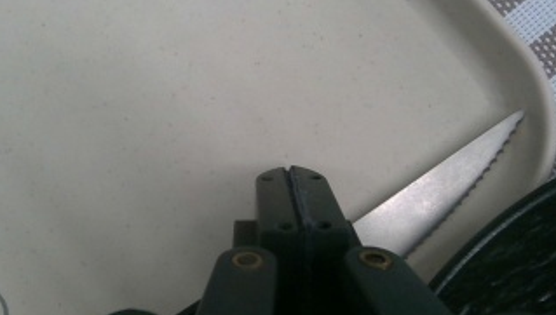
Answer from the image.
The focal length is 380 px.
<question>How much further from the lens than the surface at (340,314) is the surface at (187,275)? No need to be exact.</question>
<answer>4 cm</answer>
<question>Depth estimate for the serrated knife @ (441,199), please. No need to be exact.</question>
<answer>11 cm</answer>
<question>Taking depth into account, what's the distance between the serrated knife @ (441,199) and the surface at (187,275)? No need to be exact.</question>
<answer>8 cm</answer>
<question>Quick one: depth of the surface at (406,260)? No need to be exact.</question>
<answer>11 cm</answer>
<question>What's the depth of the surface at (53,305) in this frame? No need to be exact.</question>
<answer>11 cm</answer>
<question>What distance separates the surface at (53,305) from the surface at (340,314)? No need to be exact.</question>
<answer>9 cm</answer>
